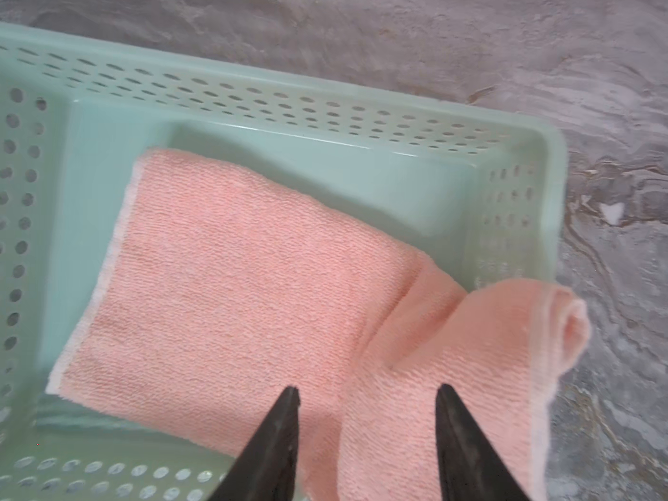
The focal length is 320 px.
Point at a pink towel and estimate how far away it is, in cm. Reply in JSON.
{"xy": [253, 294], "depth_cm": 23.7}
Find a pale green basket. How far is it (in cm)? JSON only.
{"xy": [49, 107], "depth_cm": 22.6}
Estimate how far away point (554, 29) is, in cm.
26.3
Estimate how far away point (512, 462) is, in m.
0.140
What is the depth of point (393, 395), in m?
0.174
